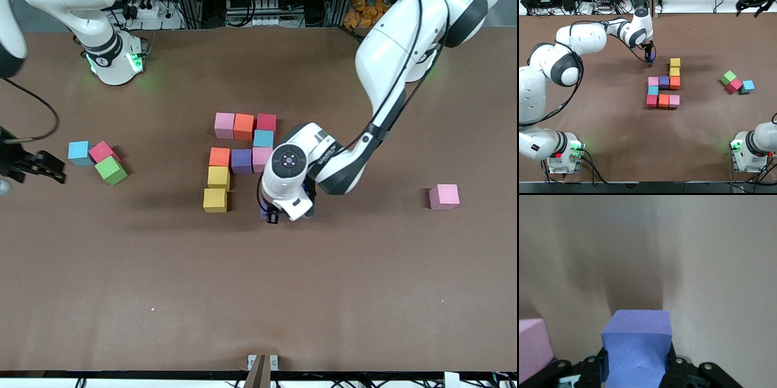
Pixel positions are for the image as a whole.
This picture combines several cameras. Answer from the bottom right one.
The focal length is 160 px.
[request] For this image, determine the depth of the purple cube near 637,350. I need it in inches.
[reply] 4.9 inches
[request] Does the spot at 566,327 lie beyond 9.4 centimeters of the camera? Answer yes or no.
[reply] yes
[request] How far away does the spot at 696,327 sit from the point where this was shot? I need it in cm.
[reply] 21.1 centimeters
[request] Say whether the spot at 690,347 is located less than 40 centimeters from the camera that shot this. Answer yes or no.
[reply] yes
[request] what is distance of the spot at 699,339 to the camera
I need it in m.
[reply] 0.215 meters
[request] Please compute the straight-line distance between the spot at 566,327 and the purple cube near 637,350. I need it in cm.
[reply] 14.3 centimeters
